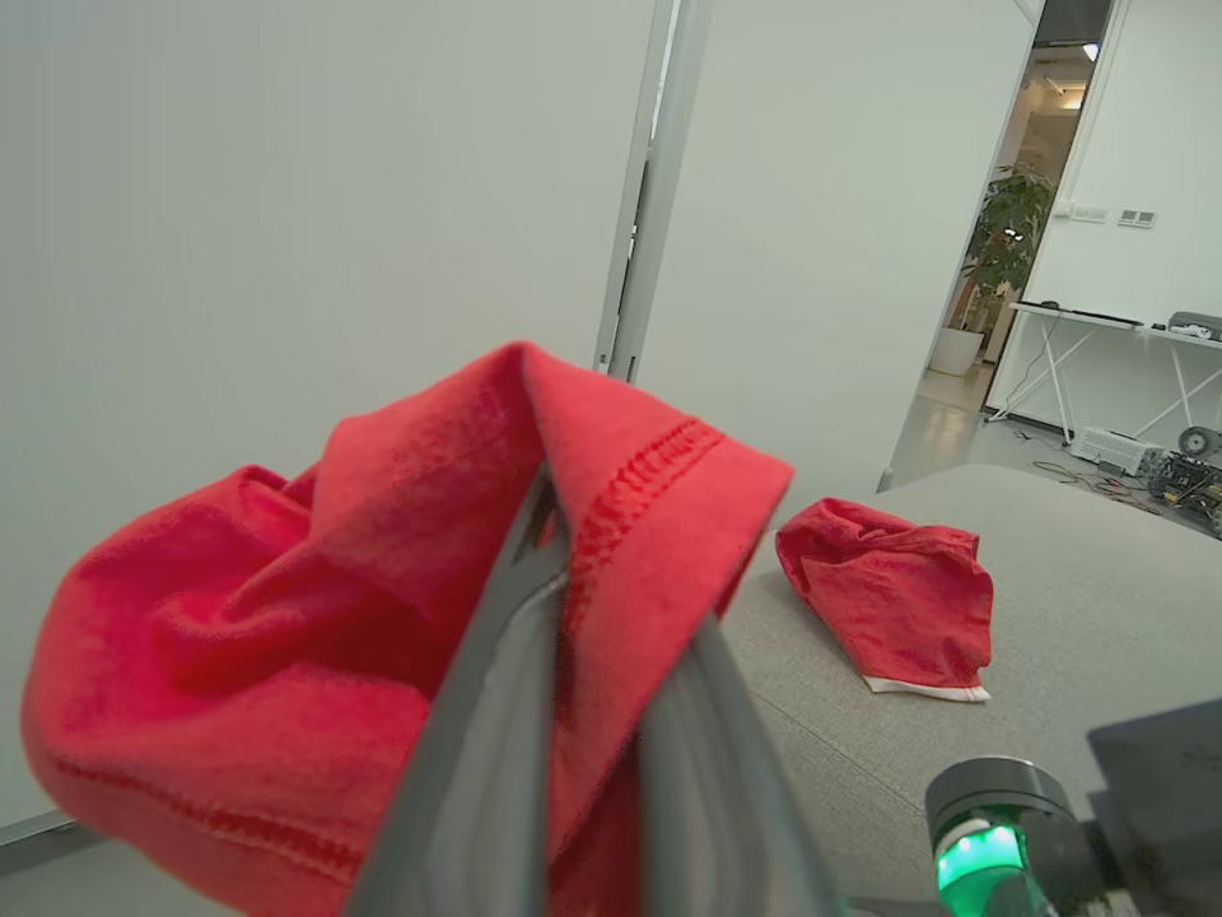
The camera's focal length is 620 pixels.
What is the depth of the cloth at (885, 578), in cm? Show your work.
Physical size ≈ 13.8 cm
Endpoints: (874, 690), (892, 515)
Size in pixels = √((892 − 874)² + (690 − 515)²) = 176 px
Distance = focal length × physical size ÷ size in pixels = 620 × 13.8 ÷ 176 = 48.6 cm
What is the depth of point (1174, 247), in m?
3.02
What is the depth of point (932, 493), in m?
0.91
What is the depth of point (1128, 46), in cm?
311.7
